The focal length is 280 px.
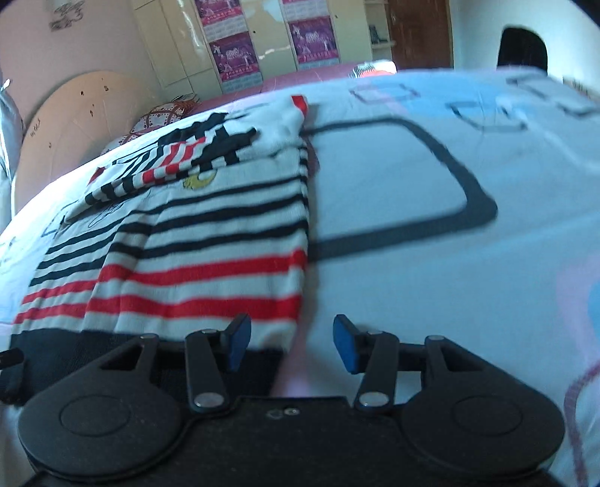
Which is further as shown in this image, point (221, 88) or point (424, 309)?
point (221, 88)

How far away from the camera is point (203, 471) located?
3.9cm

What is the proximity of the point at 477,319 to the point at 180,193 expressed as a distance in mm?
326

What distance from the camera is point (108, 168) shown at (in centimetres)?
48.8

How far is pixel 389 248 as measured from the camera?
195mm

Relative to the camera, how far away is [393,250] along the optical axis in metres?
0.193

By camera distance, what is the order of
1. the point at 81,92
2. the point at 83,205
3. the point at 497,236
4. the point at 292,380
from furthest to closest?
the point at 81,92
the point at 83,205
the point at 497,236
the point at 292,380

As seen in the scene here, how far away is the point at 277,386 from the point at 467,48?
12.429ft

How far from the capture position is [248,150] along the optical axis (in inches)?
13.17

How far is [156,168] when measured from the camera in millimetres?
362

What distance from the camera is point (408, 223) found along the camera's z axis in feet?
0.682

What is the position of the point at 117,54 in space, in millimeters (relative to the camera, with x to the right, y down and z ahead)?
(-1452, -1649, 1492)

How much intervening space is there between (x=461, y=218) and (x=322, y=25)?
8.909ft

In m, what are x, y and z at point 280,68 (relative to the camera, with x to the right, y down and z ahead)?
(-0.130, -1.792, 2.244)

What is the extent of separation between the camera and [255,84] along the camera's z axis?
2346 millimetres

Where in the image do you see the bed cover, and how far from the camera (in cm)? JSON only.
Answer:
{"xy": [450, 225], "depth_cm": 19.6}

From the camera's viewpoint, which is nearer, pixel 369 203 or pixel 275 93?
pixel 369 203

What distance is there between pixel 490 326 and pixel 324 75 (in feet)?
6.105

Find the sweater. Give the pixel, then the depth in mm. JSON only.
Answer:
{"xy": [210, 240], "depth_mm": 243}
